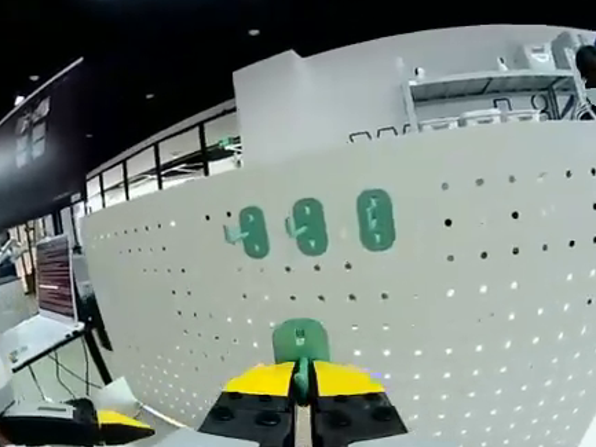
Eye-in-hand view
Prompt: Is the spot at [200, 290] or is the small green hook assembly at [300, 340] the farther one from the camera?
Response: It's the spot at [200, 290].

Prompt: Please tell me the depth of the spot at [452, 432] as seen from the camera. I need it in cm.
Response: 19.8 cm.

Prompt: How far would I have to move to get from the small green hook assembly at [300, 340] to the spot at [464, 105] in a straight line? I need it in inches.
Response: Somewhere around 107.2 in.

